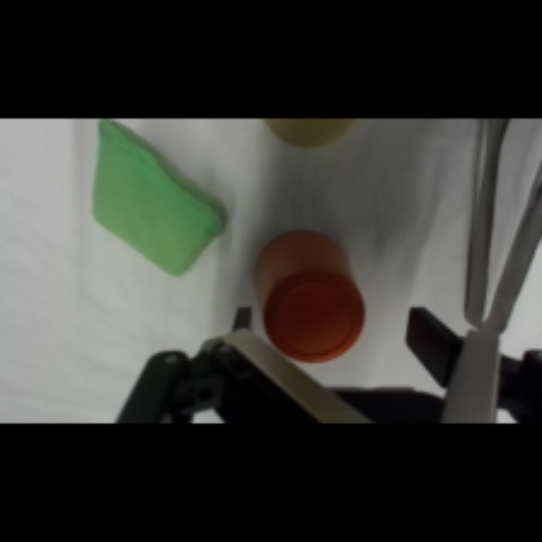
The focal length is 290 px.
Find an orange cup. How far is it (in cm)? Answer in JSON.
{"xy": [310, 301], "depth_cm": 16.7}
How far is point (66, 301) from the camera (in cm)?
24.9
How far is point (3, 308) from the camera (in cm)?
25.1
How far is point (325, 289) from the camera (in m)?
0.16
